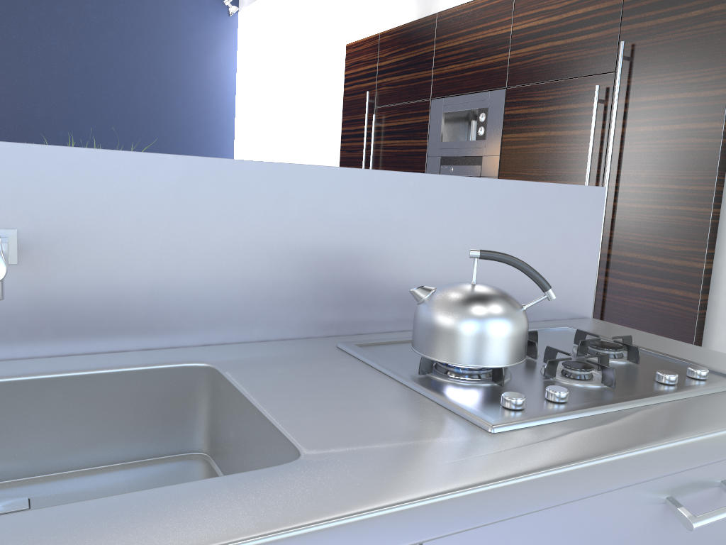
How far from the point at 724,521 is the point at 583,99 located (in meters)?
2.67

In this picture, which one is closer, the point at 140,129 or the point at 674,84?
the point at 674,84

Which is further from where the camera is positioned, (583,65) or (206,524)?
(583,65)

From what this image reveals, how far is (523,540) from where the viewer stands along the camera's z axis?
86 cm

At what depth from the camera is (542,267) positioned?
177 cm

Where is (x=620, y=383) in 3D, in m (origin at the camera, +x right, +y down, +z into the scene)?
(0.50, 0.21, 1.21)

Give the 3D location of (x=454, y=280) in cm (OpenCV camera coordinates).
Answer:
(24, 2, 162)

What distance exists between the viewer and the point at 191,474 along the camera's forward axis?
1152 millimetres

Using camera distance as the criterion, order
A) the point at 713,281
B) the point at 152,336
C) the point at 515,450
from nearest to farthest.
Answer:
the point at 515,450 < the point at 152,336 < the point at 713,281

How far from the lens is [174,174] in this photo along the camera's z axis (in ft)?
4.08

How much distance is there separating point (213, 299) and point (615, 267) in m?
2.45

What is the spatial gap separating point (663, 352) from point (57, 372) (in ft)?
4.33

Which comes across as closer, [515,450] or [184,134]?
[515,450]

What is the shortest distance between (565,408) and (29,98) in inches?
278

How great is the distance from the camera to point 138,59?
23.2ft

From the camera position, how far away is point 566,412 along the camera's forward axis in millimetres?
1018

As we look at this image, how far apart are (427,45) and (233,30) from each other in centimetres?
379

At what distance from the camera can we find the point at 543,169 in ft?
11.8

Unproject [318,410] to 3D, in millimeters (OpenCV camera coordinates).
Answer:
(-70, 217, 989)

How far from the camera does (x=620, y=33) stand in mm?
3144

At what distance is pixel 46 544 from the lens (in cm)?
59

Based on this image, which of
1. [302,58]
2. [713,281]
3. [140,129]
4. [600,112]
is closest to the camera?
[713,281]

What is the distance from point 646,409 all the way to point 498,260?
36 cm
